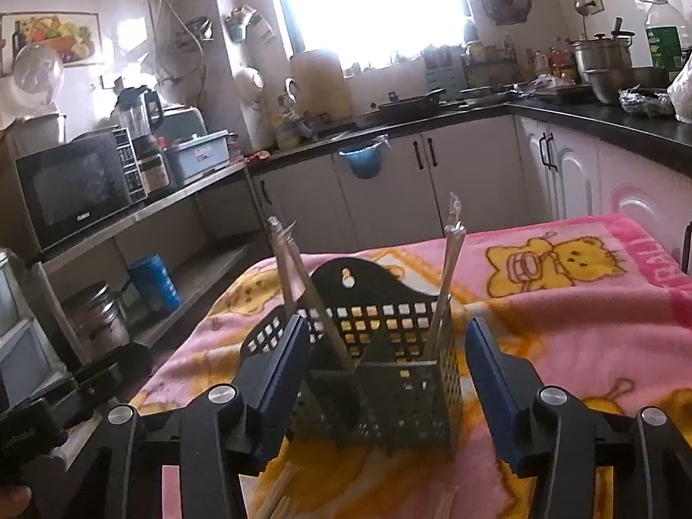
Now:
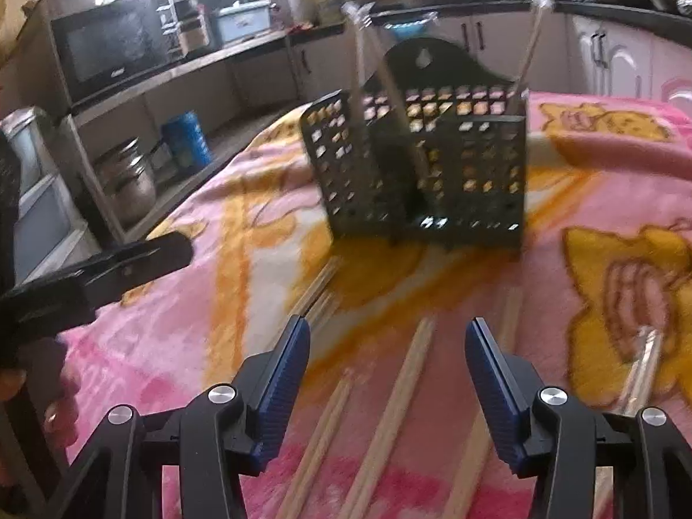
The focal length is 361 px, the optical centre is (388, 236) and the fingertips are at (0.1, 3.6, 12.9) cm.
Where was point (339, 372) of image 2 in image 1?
out of view
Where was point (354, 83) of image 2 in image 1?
[289, 295]
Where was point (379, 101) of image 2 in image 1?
[312, 317]
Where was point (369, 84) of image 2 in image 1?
[301, 302]
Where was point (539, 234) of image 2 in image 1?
[473, 429]
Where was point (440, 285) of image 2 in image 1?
[381, 489]
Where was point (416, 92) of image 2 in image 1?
[345, 311]
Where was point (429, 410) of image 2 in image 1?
out of view
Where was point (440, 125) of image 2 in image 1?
[361, 369]
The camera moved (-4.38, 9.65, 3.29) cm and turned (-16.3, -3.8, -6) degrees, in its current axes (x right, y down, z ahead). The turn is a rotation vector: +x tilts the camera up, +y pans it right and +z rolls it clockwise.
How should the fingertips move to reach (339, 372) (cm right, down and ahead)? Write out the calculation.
Match in image 1: out of view, so can't triangulate
Depth ≈ 21.5 cm
Right of the camera ≈ -3.1 cm
Down from the camera ≈ 8.6 cm
Offset = (right, down, depth) − fingertips = (-3.1, 8.6, 21.5) − (0.1, 3.6, 12.9) = (-3.2, 5.0, 8.6) cm
If I closed now, would that point be between the fingertips? no
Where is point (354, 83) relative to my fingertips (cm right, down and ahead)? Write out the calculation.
Match in image 1: (289, 295)
Lens distortion: too large to triangulate
Depth ≈ 31.3 cm
Right of the camera ≈ -3.1 cm
Down from the camera ≈ -14.2 cm
Offset = (right, down, depth) − fingertips = (-3.1, -14.2, 31.3) − (0.1, 3.6, 12.9) = (-3.2, -17.8, 18.4) cm
If I closed now, would that point be between the fingertips? no
